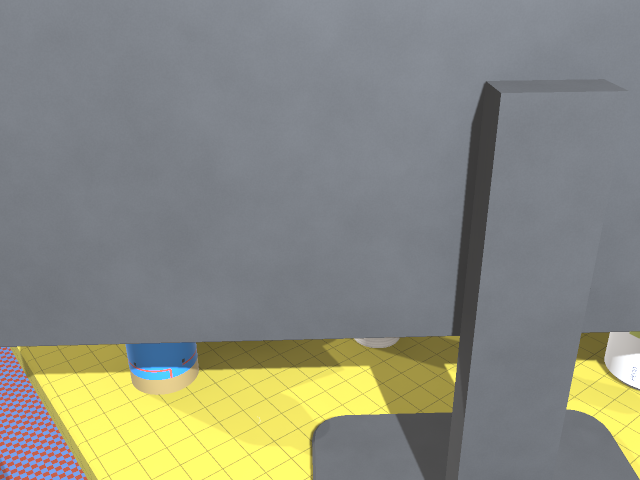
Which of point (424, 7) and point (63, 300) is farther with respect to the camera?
point (63, 300)

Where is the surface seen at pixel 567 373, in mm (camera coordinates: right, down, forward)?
(130, 70, 337)

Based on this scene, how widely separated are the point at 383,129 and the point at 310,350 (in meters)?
0.320

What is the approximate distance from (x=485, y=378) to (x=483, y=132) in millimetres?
129

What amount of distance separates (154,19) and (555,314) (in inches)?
9.30

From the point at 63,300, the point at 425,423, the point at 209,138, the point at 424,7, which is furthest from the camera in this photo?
the point at 425,423

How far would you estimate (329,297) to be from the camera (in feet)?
1.127

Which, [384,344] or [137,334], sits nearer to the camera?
[137,334]

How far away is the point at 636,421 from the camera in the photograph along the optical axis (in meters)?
0.495

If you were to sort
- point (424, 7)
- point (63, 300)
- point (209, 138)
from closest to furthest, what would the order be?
point (424, 7), point (209, 138), point (63, 300)

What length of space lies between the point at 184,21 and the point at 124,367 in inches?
14.46

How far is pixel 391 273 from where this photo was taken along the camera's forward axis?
13.33 inches

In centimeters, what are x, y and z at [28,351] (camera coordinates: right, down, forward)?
(-26.6, 10.2, 58.6)

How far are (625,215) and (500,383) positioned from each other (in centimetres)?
10.8

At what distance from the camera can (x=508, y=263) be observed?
308mm

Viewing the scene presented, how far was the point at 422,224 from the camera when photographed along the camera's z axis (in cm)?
32.7

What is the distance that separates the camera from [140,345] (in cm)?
50.9

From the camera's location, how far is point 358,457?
0.450 m

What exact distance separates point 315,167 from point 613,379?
14.66 inches

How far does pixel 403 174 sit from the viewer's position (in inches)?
12.39

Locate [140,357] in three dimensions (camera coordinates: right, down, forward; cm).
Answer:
(-14.4, 9.4, 51.5)

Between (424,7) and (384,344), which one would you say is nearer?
(424,7)

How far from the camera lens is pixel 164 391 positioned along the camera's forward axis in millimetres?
528
